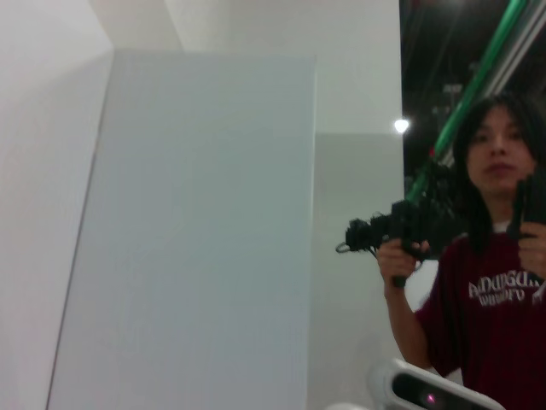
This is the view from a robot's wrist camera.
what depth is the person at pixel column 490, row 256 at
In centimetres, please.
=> About 107.5 centimetres.
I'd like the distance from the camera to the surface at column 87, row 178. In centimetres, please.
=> About 91.0 centimetres.
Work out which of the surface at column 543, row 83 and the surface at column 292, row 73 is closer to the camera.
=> The surface at column 292, row 73.
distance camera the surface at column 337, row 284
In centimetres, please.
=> About 190.7 centimetres.
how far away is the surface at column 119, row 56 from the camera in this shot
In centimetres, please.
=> About 100.9 centimetres.
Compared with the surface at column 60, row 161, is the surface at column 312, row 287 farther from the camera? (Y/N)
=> Y.
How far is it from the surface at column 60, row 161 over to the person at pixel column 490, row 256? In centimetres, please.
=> About 84.0 centimetres.
